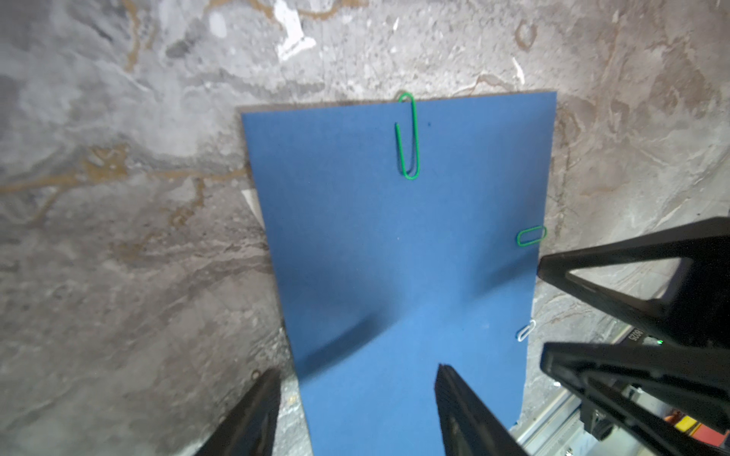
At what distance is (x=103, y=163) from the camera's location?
0.06m

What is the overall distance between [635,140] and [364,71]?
20.9 centimetres

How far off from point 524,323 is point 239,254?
174mm

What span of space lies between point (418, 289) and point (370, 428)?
0.223 feet

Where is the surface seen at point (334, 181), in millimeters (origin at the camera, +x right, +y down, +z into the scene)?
(-8, -16, 88)

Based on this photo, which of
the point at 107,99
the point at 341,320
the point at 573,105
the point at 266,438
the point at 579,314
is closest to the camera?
the point at 107,99

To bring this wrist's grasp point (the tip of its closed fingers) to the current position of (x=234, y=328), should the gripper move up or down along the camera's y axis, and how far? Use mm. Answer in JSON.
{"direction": "up", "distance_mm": 21}

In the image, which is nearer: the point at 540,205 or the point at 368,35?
the point at 368,35

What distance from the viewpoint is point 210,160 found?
0.07 m

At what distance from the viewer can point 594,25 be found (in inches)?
5.09

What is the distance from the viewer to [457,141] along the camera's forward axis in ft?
0.35

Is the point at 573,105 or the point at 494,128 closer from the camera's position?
the point at 494,128

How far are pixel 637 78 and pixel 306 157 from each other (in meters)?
0.21

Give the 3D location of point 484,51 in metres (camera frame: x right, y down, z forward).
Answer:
(0.051, -0.069, 0.104)

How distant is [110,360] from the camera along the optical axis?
0.07m

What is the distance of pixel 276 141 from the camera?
7.8 centimetres

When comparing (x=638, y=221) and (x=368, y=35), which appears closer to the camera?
(x=368, y=35)

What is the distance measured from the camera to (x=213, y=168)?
72 mm

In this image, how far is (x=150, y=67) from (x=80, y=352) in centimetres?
7.2

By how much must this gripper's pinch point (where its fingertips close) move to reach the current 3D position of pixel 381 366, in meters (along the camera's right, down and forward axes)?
(0.010, 0.006, 0.021)

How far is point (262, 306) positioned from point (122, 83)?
6.7 cm

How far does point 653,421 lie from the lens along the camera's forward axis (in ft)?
0.32

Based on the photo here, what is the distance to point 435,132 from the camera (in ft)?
0.33

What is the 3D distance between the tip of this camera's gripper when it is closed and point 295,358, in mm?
25

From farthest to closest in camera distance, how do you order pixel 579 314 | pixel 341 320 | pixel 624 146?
1. pixel 579 314
2. pixel 624 146
3. pixel 341 320

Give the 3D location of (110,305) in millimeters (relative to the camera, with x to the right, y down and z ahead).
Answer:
(-67, 18, 69)

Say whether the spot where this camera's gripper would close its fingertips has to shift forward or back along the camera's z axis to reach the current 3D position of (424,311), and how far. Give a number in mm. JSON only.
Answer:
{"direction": "forward", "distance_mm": 25}
